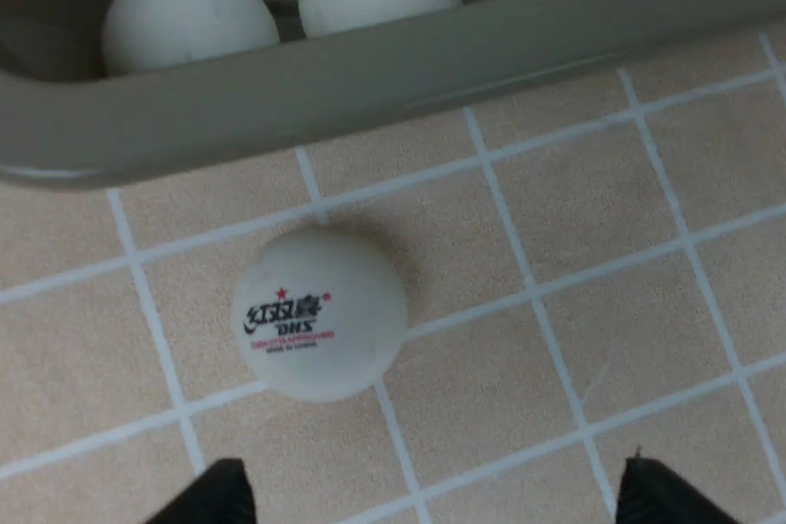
Find the true width of the table tennis ball seen at x=318, y=306.

3.7 centimeters

